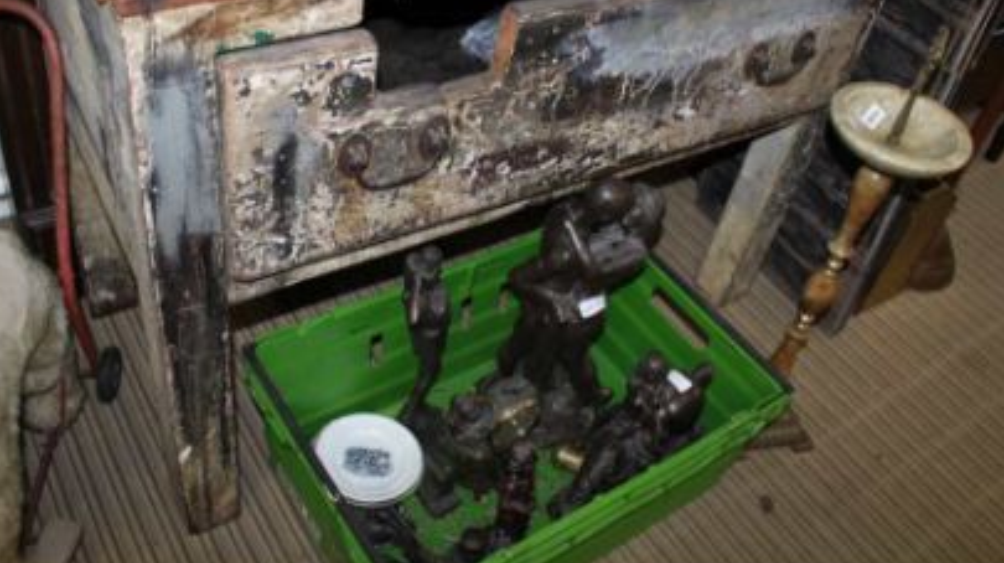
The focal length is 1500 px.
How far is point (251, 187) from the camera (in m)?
1.46
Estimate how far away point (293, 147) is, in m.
1.45
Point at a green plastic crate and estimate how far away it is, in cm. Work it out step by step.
Position in the image: (479, 328)
Opposite edges: (256, 403), (787, 403)
Size in pixels = 787 - 256 = 531 px
Physical size ≈ 66.1 cm
Depth = focal length × physical size / size in pixels = 1500 × 66.1 / 531 = 186.7 cm
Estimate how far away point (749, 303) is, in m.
2.23
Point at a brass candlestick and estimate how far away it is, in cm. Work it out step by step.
Position in the image: (883, 159)
Opposite edges: (779, 370), (945, 33)
Size in pixels = √((945 - 779)² + (370 - 33)²) = 376 px
Physical size ≈ 44.3 cm
Depth = focal length × physical size / size in pixels = 1500 × 44.3 / 376 = 176.7 cm
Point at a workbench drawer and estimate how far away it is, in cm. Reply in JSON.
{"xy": [524, 107], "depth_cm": 156.8}
